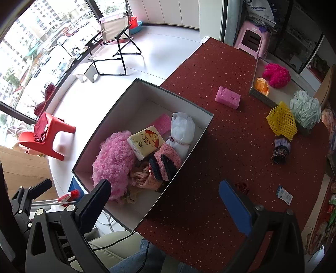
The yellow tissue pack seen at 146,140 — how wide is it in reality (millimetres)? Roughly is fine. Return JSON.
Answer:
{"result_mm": 52}
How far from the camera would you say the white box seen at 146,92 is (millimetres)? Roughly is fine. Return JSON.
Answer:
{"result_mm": 328}
